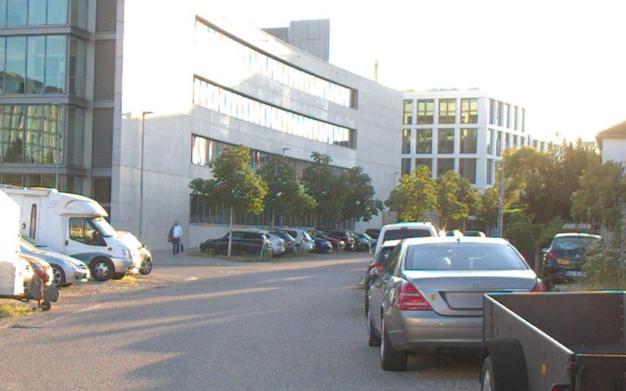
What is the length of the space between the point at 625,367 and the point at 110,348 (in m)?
9.35

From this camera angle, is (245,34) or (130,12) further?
(245,34)

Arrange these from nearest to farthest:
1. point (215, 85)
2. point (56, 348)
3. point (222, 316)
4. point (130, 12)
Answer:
1. point (56, 348)
2. point (222, 316)
3. point (130, 12)
4. point (215, 85)

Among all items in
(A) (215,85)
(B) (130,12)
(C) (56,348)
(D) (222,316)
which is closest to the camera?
(C) (56,348)

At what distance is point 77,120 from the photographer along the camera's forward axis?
6007cm

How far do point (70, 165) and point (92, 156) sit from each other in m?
1.88

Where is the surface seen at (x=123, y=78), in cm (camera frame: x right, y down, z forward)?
(-958, -564, 5692)

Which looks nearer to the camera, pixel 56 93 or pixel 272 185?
pixel 56 93

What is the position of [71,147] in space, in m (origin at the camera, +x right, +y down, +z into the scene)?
(-12.99, -2.49, 60.15)

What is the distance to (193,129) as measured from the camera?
226 feet

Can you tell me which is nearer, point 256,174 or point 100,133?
point 100,133

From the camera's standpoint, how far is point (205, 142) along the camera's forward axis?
72264mm

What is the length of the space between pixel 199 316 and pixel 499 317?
1208 cm

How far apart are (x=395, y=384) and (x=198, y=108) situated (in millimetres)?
58691

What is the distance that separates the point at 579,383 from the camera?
7.31 meters

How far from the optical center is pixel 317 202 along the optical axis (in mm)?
77305

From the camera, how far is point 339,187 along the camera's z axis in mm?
77897

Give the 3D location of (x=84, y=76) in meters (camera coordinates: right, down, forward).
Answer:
(-12.15, -6.10, 59.87)

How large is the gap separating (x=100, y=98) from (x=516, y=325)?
172ft

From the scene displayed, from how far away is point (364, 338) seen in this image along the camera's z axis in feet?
56.7

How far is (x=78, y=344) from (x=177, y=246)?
4106 cm

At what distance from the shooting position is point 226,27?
246ft

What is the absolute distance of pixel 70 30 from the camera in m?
58.0
